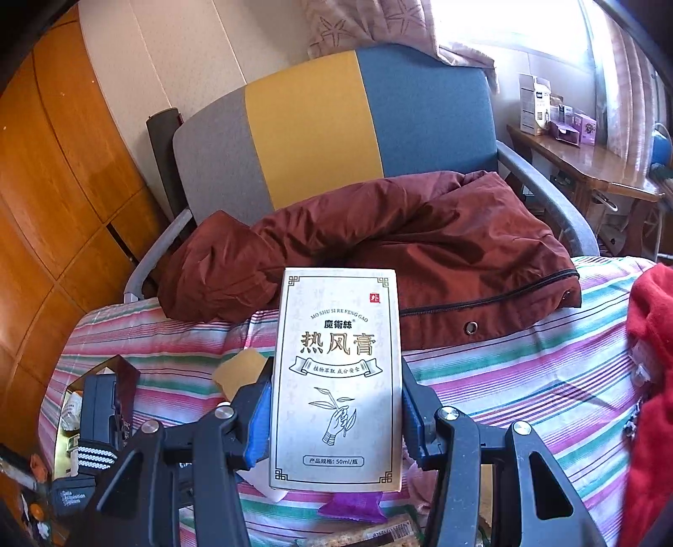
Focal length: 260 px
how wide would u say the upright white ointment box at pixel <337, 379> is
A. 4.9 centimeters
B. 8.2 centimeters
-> A.
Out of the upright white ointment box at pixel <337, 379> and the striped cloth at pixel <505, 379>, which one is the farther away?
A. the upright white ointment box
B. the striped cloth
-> B.
